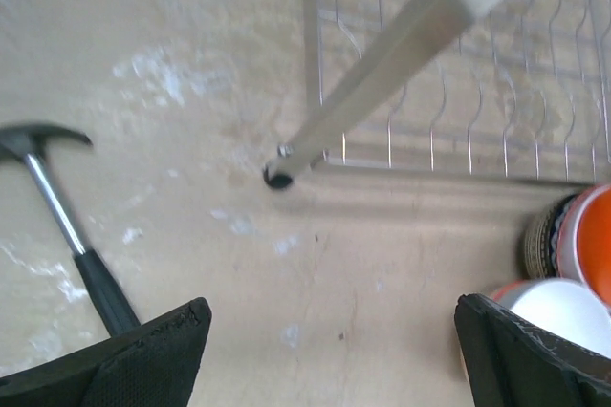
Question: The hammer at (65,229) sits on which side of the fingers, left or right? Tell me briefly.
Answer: The hammer at (65,229) is positioned to the gripper's left.

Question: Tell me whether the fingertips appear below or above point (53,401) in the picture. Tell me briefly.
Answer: In the picture, the fingertips are above point (53,401).

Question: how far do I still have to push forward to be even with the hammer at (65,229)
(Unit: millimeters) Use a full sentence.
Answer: Measured along the approach axis, the fingertips are short of the hammer at (65,229) by 92 millimeters.

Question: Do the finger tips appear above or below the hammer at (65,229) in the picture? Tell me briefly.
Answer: The finger tips appear below the hammer at (65,229) in the picture.

